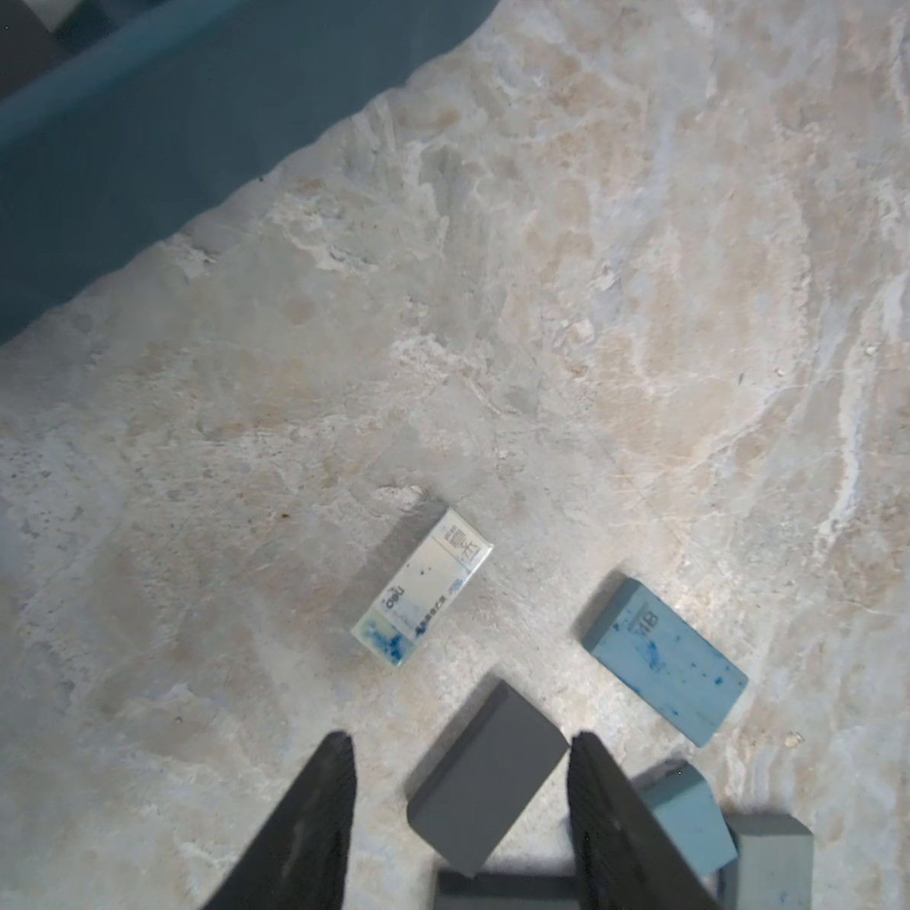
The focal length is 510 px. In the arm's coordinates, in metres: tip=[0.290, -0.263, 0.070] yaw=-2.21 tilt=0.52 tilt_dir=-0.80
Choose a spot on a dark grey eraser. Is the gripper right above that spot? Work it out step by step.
Dark grey eraser: pixel (488, 777)
Spot straight below the gripper: (448, 651)
Offset right in the picture ≈ 0.011 m
Offset up in the picture ≈ -0.032 m
Picture right, in the arm's axes = (cos(yaw), sin(yaw)) = (cos(-2.21), sin(-2.21)) = (-0.597, -0.803)
Picture up, in the arm's axes = (-sin(yaw), cos(yaw)) = (0.803, -0.597)
Move = offset right × picture right + offset up × picture up = 0.011 × (-0.597, -0.803) + (-0.032) × (0.803, -0.597) = (-0.032, 0.010) m
New position = tip + move = (0.290, -0.263) + (-0.032, 0.010) = (0.258, -0.253) m
Distance to move = √((-0.032)² + 0.010²) = 0.034 m
Lined up (within 0.02 m)? 0.034 ≥ 0.02, so no
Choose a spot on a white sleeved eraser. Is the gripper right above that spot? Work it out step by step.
White sleeved eraser: pixel (421, 588)
Spot straight below the gripper: (448, 651)
Offset right in the picture ≈ -0.008 m
Offset up in the picture ≈ 0.019 m
Picture right, in the arm's axes = (cos(yaw), sin(yaw)) = (cos(-2.21), sin(-2.21)) = (-0.597, -0.803)
Picture up, in the arm's axes = (-sin(yaw), cos(yaw)) = (0.803, -0.597)
Move = offset right × picture right + offset up × picture up = -0.008 × (-0.597, -0.803) + 0.019 × (0.803, -0.597) = (0.020, -0.005) m
New position = tip + move = (0.290, -0.263) + (0.020, -0.005) = (0.310, -0.268) m
Distance to move = √(0.020² + (-0.005)²) = 0.021 m
Lined up (within 0.02 m)? 0.021 ≥ 0.02, so no
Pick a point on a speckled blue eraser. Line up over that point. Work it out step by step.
Speckled blue eraser: pixel (665, 660)
Spot straight below the gripper: (448, 651)
Offset right in the picture ≈ 0.064 m
Offset up in the picture ≈ -0.002 m
Picture right, in the arm's axes = (cos(yaw), sin(yaw)) = (cos(-2.21), sin(-2.21)) = (-0.597, -0.803)
Picture up, in the arm's axes = (-sin(yaw), cos(yaw)) = (0.803, -0.597)
Move = offset right × picture right + offset up × picture up = 0.064 × (-0.597, -0.803) + (-0.002) × (0.803, -0.597) = (-0.040, -0.050) m
New position = tip + move = (0.290, -0.263) + (-0.040, -0.050) = (0.250, -0.313) m
Distance to move = √((-0.040)² + (-0.050)²) = 0.064 m
Lined up already (within 0.02 m)? 0.064 ≥ 0.02, so no
